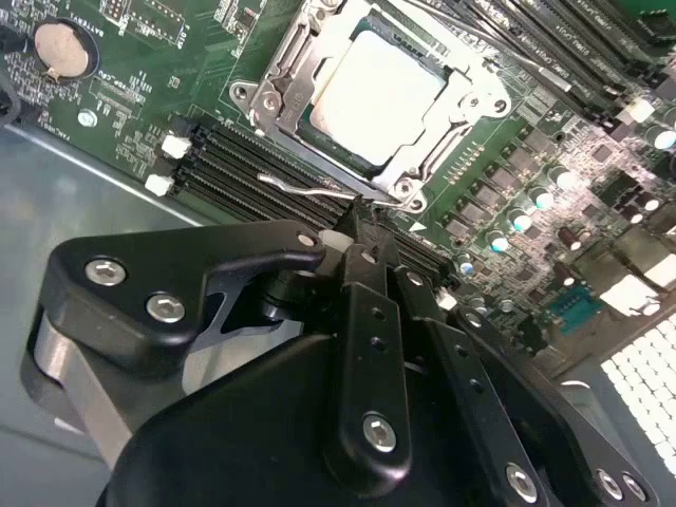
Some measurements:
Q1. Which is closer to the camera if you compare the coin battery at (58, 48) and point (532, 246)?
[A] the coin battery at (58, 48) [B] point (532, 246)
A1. [A] the coin battery at (58, 48)

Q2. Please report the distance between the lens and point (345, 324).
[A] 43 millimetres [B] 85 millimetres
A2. [B] 85 millimetres

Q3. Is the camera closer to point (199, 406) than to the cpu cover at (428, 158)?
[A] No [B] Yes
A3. [B] Yes

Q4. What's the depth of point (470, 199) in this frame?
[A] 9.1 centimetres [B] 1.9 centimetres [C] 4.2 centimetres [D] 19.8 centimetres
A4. [D] 19.8 centimetres

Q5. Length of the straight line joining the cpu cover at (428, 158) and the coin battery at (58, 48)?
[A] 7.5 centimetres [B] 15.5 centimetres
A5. [B] 15.5 centimetres

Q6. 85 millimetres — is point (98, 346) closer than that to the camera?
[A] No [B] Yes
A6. [B] Yes

